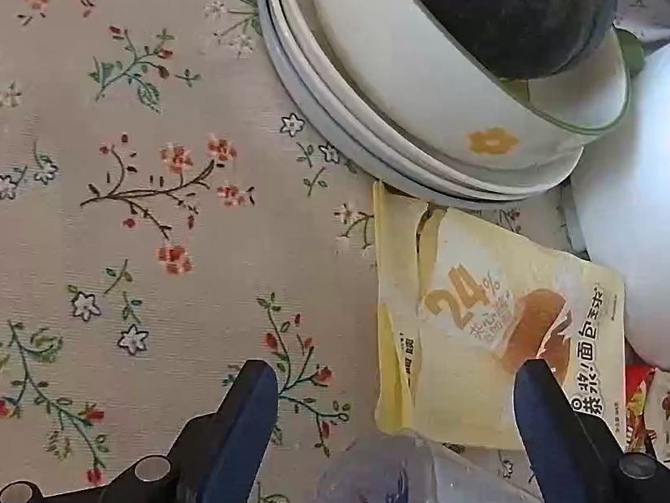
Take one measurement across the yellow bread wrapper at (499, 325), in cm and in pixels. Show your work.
Actual size ≈ 10.0 cm
Endpoints: (499, 227), (501, 448)
Apparent size = √((501 - 499)² + (448 - 227)²) = 221 px
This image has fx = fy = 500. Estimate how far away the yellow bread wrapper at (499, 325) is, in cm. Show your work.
Distance = focal length × actual size / apparent size = 500 × 10.0 / 221 = 22.6 cm
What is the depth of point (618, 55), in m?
0.225
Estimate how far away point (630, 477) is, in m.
0.070
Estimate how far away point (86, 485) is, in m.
0.116
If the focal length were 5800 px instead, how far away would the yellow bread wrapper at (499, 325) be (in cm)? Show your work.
Distance = focal length × actual size / apparent size = 5800 × 10.0 / 221 = 262.4 cm
